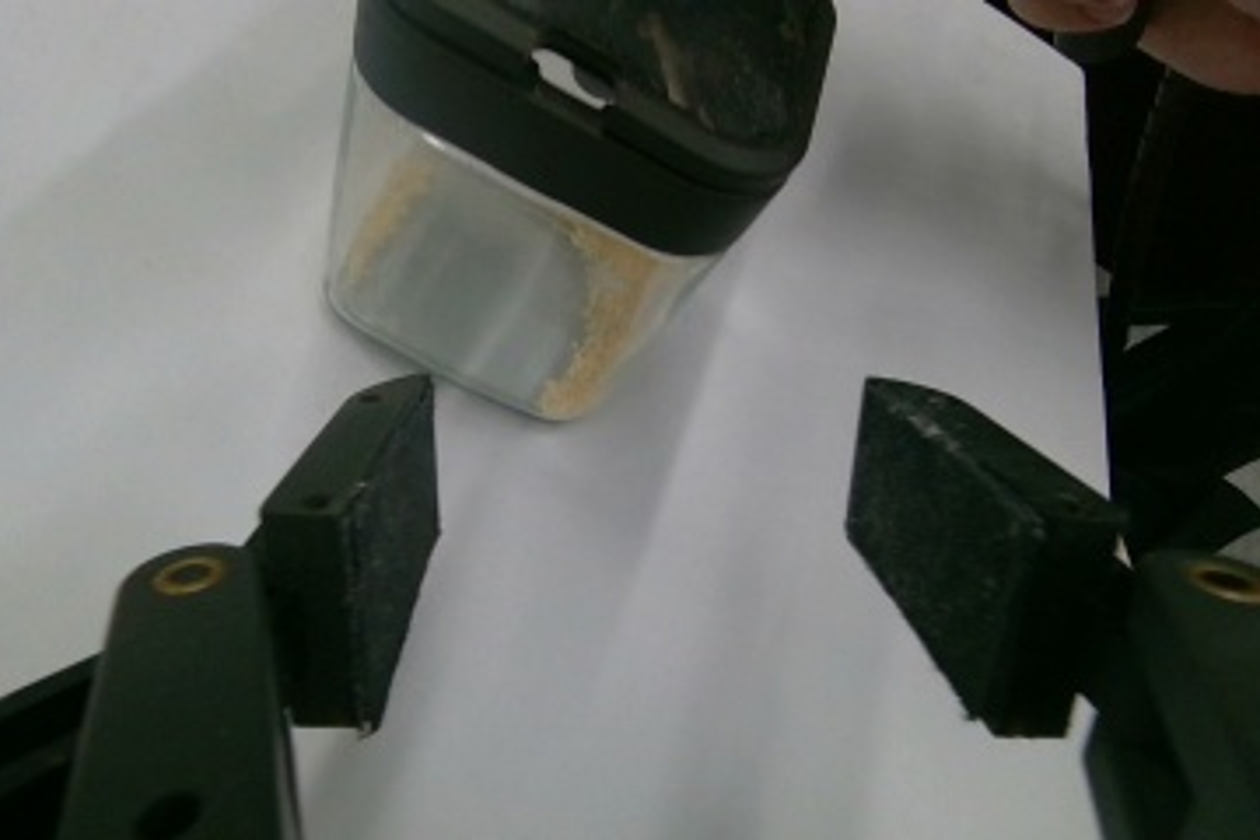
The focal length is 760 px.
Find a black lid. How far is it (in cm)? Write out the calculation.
Location: (670, 162)
Edge pixels: (425, 127), (810, 127)
Size in pixels = 810 - 425 = 385 px
Real size ≈ 5.9 cm
Distance = focal length · real size / size in pixels = 760 · 5.9 / 385 = 11.6 cm
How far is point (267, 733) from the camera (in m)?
0.050
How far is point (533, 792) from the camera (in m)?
0.145
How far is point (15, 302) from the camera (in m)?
0.151
